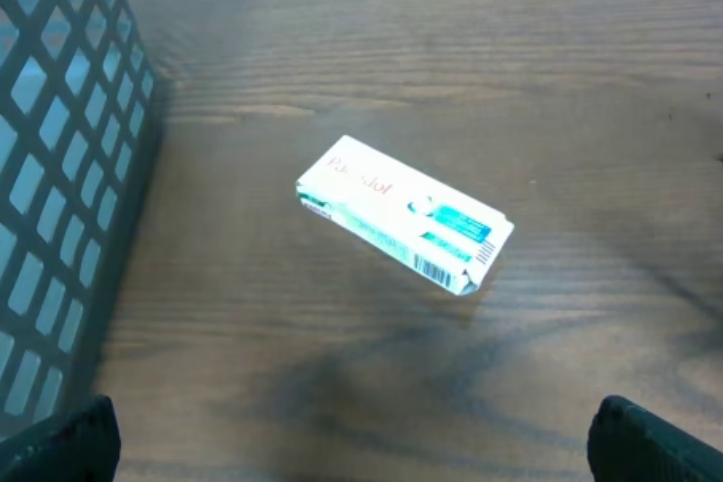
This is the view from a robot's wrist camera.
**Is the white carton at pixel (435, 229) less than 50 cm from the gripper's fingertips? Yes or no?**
Yes

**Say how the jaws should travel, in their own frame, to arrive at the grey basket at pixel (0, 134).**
Left 14.1 cm; up 2.1 cm; forward 13.1 cm

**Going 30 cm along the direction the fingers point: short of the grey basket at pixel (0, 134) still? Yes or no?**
No

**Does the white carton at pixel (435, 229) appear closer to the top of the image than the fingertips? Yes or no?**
Yes

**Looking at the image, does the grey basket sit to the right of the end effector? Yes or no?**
No

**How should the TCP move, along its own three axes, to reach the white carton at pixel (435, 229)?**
Right 4.7 cm; down 5.4 cm; forward 20.3 cm

